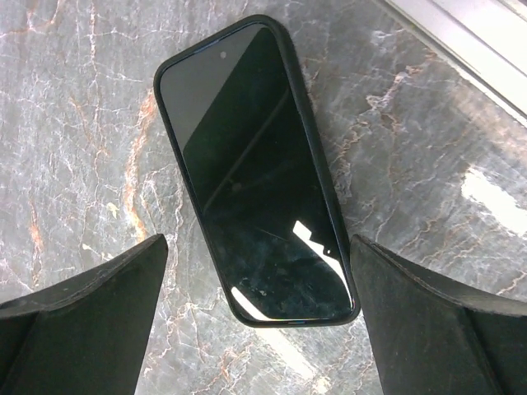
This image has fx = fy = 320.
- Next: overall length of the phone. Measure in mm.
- The span of the phone along its longest direction is 155 mm.
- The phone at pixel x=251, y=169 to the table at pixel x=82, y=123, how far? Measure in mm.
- The distance of the phone from the table is about 126 mm.
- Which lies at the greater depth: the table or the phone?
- Between the table and the phone, the one lying at greater depth is the table.
